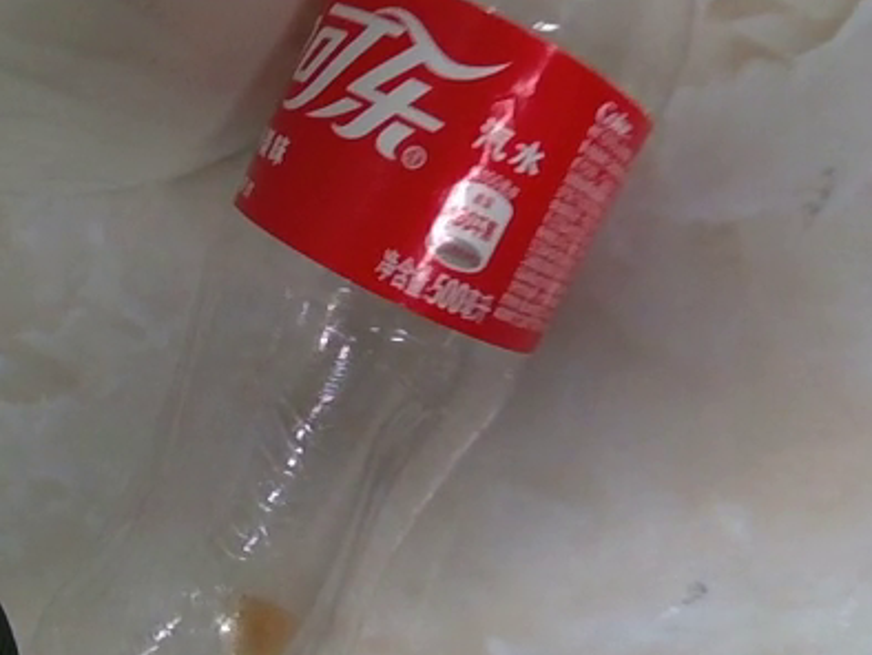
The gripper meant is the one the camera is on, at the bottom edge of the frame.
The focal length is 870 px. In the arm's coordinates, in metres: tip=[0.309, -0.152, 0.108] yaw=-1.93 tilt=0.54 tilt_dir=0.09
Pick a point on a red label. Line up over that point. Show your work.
Red label: pixel (443, 160)
Spot straight below the gripper: (555, 502)
Gap right in the image ≈ -0.009 m
Gap up in the image ≈ 0.061 m
Image right, in the arm's axes = (cos(yaw), sin(yaw)) = (cos(-1.93), sin(-1.93)) = (-0.352, -0.936)
Image up, in the arm's axes = (-sin(yaw), cos(yaw)) = (0.936, -0.352)
Move = gap right * image right + gap up * image up = -0.009 * (-0.352, -0.936) + 0.061 * (0.936, -0.352) = (0.060, -0.013) m
Goal = tip + move = (0.309, -0.152) + (0.060, -0.013) = (0.369, -0.165) m
Distance to move = sqrt(0.060^2 + (-0.013)^2) = 0.061 m
Lined up before moving (within 0.02 m)? 0.061 >= 0.02, so no
